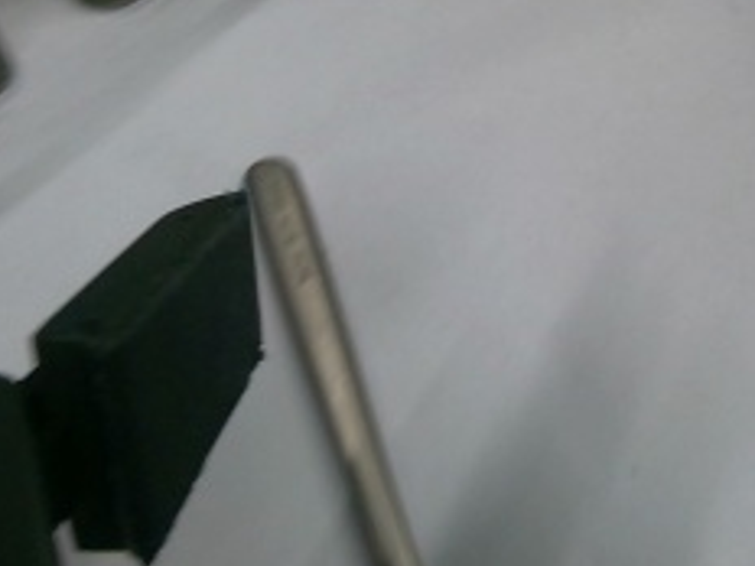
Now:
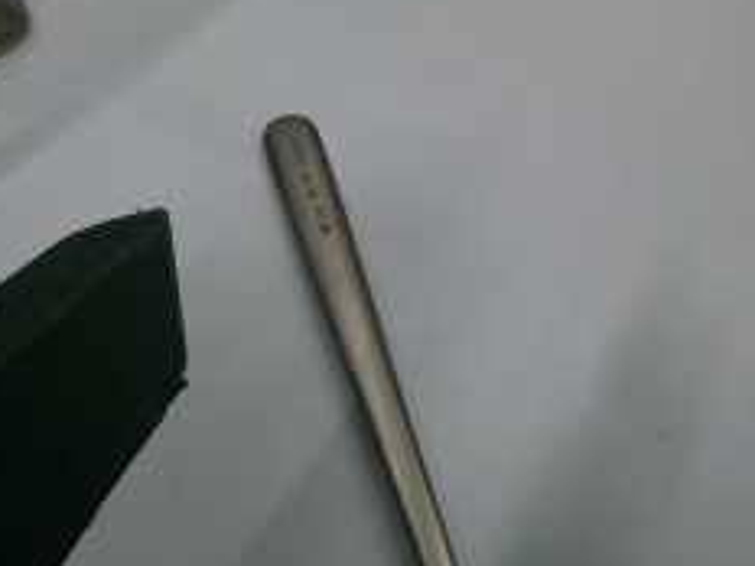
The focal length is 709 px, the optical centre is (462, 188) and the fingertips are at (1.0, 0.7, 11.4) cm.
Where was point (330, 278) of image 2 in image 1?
[309, 324]
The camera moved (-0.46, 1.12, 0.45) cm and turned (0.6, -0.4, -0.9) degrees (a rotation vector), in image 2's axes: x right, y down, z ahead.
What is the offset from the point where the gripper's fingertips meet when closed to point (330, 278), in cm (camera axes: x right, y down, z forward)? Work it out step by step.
Match in image 1: (309, 324)
Lens distortion: small
Corrected for the turn = (309, 324) rotated by (-0.6, 0.4, 0.9) degrees = (312, 329)
Shift in y = 329 - 278 = 51 px
Pixels from centre = 329 - 188 = 141 px
Depth = (focal length * move down - pixels from centre * move ahead) / shift = (709 * 1.12 - 141 * 0.45) / 51 = (794.08 - 63.45) / 51 = 730.63 / 51 = 14.3 cm
Right of the camera = (x - centre x) * depth / focal length = (330 - 462) * 14.3 / 709 = -2.7 cm
Down from the camera = (y - centre y) * depth / focal length = (278 - 188) * 14.3 / 709 = 1.8 cm
From the fingertips = (right, down, depth) - fingertips = (-2.7, 1.8, 14.3) - (1.0, 0.7, 11.4) = (-3.7, 1.1, 2.9) cm
Between the fingers? no
